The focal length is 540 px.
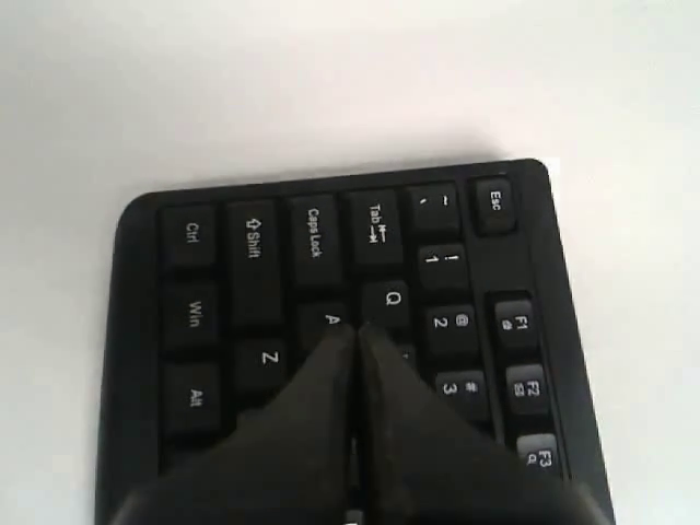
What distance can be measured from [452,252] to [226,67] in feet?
0.35

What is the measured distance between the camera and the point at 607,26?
206mm

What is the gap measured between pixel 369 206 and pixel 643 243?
98mm

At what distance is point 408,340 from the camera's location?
0.16 meters

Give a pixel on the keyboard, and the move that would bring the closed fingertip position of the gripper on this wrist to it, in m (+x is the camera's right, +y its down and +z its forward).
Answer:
[220, 286], offset (-0.040, -0.020, 0.042)

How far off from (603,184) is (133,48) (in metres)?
0.17

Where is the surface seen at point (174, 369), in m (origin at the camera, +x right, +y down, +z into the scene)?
(-0.050, 0.037, 0.157)

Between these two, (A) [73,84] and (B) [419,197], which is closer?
(B) [419,197]

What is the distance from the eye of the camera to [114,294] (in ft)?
0.54

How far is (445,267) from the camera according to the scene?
0.535ft

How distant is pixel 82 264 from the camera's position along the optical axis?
17.8 centimetres

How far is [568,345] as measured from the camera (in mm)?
161

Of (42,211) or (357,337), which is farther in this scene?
(42,211)

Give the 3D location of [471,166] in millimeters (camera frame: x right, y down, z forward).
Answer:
(40, -24, 174)

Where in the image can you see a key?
[333,319]

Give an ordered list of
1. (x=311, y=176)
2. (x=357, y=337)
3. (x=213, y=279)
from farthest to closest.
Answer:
(x=311, y=176) > (x=213, y=279) > (x=357, y=337)

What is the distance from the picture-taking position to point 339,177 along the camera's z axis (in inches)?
6.84

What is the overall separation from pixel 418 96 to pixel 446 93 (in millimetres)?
11

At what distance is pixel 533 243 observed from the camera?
16.7 centimetres
